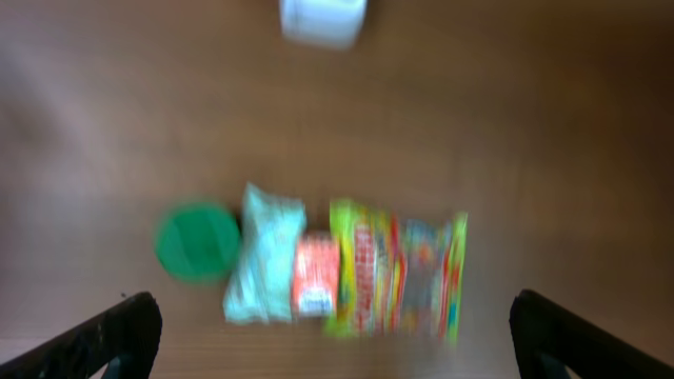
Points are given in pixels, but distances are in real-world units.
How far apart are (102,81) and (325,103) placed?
0.23 metres

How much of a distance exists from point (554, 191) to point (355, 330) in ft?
1.11

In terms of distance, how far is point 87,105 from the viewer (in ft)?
1.09

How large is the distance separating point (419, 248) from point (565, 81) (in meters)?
0.36

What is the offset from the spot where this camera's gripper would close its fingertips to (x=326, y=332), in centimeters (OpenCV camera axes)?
(-1.1, 12.2, 27.9)

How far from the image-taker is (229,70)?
0.37 m

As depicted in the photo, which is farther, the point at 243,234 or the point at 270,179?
the point at 270,179

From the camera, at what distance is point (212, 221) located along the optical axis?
0.27 metres

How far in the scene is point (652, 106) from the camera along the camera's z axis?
21.60 inches

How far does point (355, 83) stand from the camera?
1.353ft

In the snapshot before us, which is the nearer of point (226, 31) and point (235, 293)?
point (235, 293)

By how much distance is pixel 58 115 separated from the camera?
12.85 inches

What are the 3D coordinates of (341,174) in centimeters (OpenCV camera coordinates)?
(0.4, -1.9, 39.7)

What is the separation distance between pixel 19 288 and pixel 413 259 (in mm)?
374

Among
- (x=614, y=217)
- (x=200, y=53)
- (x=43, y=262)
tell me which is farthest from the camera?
(x=614, y=217)

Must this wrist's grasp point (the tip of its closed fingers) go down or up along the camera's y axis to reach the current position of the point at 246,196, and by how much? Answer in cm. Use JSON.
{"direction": "up", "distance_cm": 2.7}

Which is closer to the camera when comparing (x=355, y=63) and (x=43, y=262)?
(x=43, y=262)

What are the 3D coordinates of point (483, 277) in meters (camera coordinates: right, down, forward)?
(0.186, 0.111, 0.434)

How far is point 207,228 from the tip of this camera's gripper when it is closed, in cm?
20.6

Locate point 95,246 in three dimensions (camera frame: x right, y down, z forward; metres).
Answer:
(-0.232, 0.054, 0.324)

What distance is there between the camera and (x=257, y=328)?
0.35 m

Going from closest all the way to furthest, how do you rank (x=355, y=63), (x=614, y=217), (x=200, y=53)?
(x=200, y=53) < (x=355, y=63) < (x=614, y=217)

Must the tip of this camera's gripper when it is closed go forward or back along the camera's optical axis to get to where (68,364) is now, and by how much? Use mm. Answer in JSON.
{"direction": "back", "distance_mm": 31}

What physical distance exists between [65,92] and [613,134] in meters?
0.71

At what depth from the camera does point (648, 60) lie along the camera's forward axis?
1.823 feet

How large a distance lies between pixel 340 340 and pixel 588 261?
1.228 ft

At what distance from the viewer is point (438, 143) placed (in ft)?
1.43
